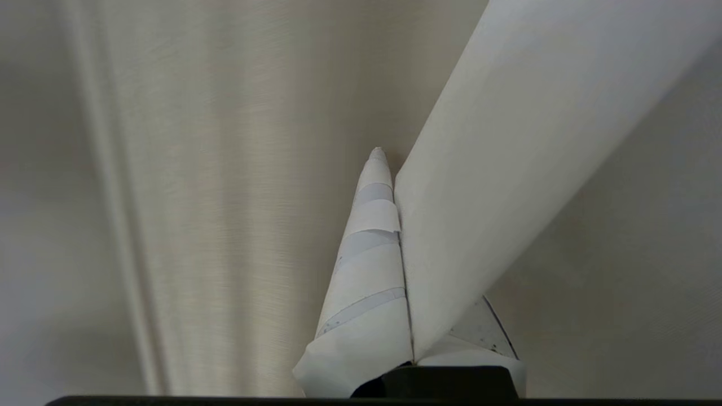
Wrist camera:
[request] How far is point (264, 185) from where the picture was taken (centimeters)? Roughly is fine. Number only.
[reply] 26
